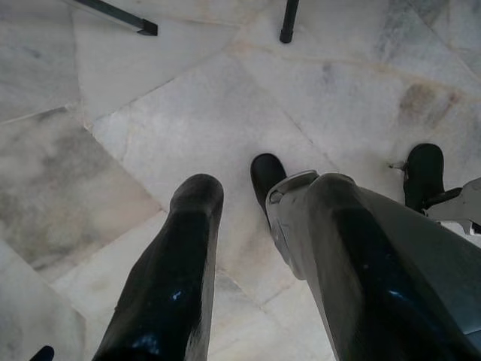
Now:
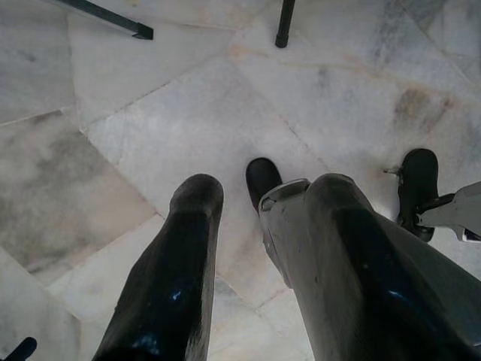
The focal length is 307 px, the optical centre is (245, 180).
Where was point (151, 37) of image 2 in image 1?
[156, 34]
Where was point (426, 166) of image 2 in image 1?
[432, 161]
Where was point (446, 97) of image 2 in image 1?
[452, 92]
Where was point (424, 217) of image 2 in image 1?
[430, 212]
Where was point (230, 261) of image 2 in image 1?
[235, 257]
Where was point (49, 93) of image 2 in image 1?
[54, 90]
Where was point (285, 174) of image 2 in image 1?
[289, 169]
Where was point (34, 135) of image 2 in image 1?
[39, 132]
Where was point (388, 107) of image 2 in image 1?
[393, 103]
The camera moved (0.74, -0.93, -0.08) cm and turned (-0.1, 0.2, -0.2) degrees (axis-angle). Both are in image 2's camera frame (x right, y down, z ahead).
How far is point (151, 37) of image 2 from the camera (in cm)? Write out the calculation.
Same point in image 1: (156, 34)
Lens distortion: small
Without the rotation = (156, 34) rotated by (0.1, -0.2, 0.2) degrees = (155, 33)
Disparity in x = 155 − 151 = 4 px, too small to triangulate
Estimated depth ≈ 57.1 cm
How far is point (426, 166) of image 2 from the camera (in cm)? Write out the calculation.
Same point in image 1: (432, 161)
Lens distortion: small
Without the rotation = (432, 161) rotated by (0.1, -0.2, 0.2) degrees = (431, 161)
Disparity in x = 431 − 426 = 5 px, too small to triangulate
Estimated depth ≈ 58.7 cm
